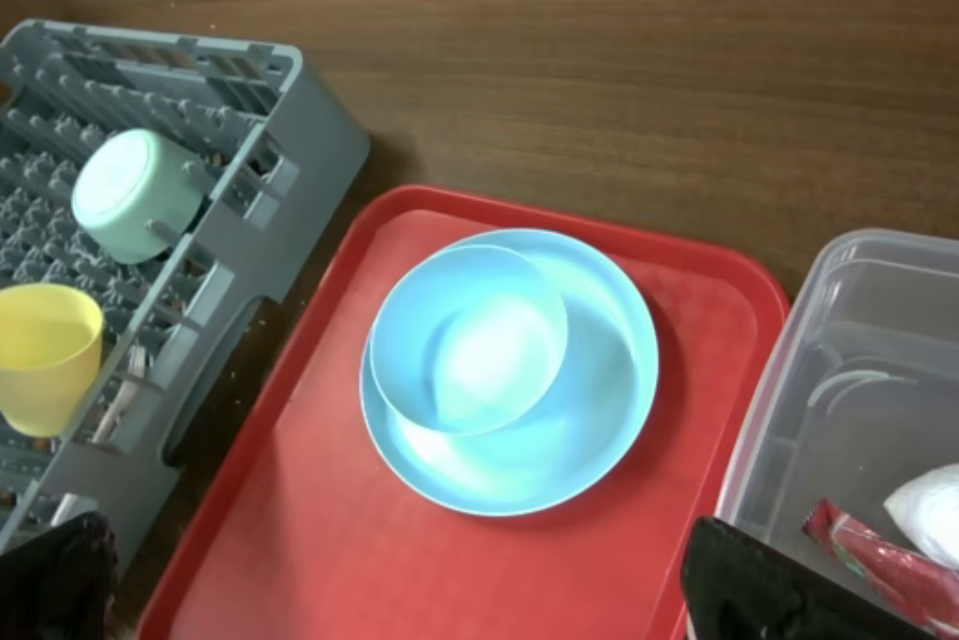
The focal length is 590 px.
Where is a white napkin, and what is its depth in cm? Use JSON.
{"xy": [938, 507], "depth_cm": 24.5}
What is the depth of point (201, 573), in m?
0.410
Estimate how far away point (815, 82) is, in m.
0.374
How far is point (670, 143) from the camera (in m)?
0.397
